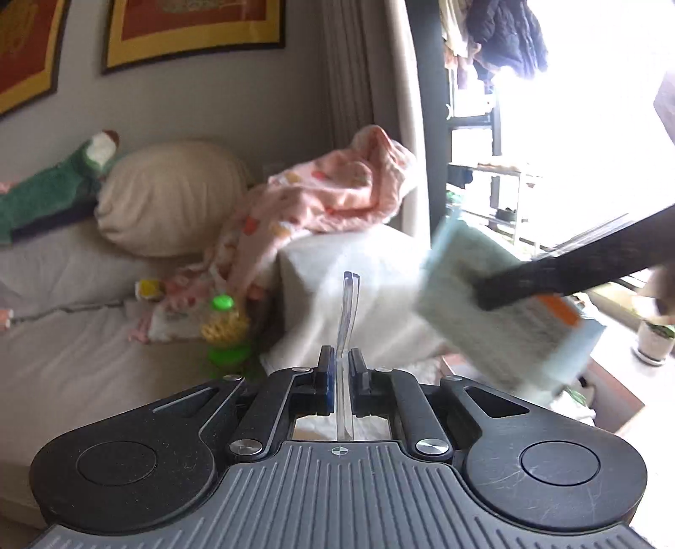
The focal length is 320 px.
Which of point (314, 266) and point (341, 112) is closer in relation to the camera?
point (314, 266)

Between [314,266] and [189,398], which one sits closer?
[189,398]

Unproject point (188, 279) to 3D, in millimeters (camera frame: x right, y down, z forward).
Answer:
(-396, 0, 771)

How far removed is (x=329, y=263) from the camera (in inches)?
17.19

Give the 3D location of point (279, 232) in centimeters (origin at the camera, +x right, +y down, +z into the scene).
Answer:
(-9.9, -8.0, 52.7)

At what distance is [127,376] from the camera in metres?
0.486

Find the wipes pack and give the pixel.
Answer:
(506,313)

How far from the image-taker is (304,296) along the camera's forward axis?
1.225ft

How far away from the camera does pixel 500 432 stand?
2.38 inches

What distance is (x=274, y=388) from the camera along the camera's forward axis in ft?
0.288

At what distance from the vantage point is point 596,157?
1.516 metres

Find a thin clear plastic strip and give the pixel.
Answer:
(349, 313)

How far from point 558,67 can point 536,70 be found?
48.7 centimetres

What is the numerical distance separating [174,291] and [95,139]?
558mm

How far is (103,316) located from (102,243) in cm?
21.9

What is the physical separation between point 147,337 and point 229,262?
25.5cm

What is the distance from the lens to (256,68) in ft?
3.033

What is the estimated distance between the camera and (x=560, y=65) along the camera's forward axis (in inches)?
57.57

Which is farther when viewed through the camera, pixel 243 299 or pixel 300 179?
pixel 300 179
